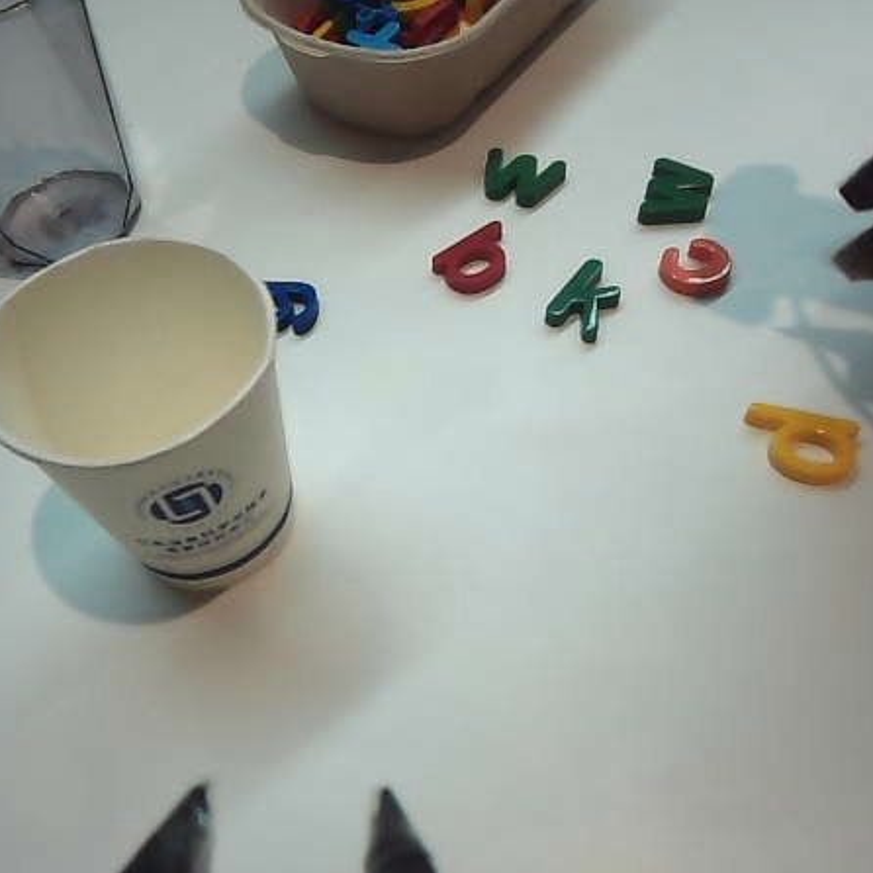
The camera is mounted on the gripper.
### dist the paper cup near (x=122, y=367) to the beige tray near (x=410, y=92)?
around 17.5 cm

